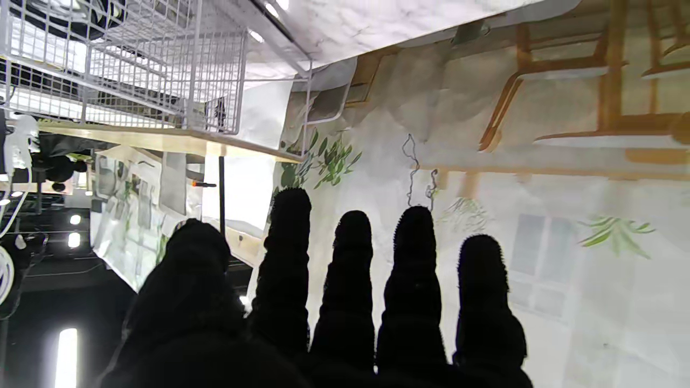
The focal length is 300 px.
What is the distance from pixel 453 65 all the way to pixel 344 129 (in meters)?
0.312

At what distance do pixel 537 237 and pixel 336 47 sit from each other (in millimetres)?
435

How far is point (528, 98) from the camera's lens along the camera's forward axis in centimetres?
51.7

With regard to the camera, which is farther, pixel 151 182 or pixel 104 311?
pixel 104 311

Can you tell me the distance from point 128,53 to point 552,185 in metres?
0.790

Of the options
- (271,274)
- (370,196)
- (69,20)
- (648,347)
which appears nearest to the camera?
(271,274)

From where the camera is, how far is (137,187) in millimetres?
2067

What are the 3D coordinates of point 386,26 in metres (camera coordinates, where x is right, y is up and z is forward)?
(0.064, 0.238, 0.389)

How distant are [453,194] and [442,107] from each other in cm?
19.8

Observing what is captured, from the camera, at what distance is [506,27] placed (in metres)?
0.578

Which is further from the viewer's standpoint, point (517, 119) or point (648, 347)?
point (517, 119)

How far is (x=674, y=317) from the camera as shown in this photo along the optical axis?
0.347 m

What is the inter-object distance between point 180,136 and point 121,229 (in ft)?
8.025

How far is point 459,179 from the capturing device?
0.566 m

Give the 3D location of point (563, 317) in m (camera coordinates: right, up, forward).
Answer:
(0.322, -0.160, 0.419)

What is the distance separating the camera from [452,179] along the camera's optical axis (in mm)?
576

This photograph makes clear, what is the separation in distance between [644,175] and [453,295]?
1.053 feet

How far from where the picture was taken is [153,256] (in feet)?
5.953

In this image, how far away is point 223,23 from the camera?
0.379m

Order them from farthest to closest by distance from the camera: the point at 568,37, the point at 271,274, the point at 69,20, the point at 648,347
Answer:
1. the point at 568,37
2. the point at 648,347
3. the point at 69,20
4. the point at 271,274

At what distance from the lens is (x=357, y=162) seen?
2.497 feet

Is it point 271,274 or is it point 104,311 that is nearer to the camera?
point 271,274

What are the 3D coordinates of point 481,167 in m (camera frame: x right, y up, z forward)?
(0.263, 0.071, 0.543)
